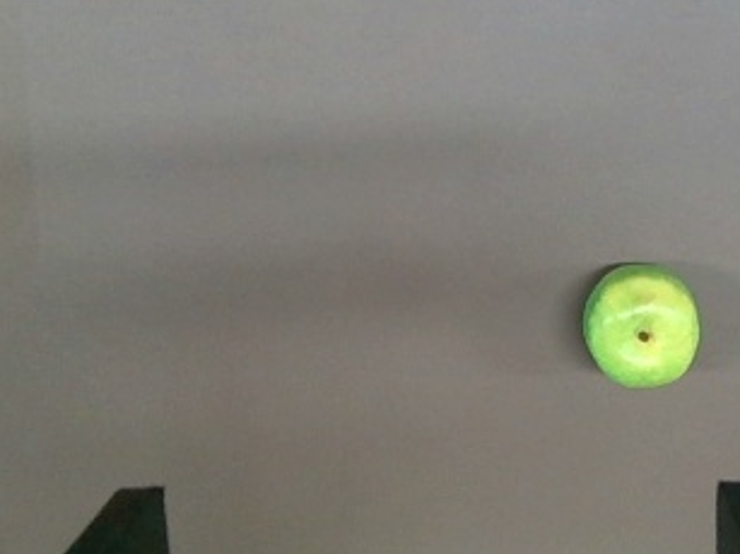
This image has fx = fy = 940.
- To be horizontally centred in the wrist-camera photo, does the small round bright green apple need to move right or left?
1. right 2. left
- 2. left
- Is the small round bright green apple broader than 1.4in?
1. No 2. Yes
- 2. Yes
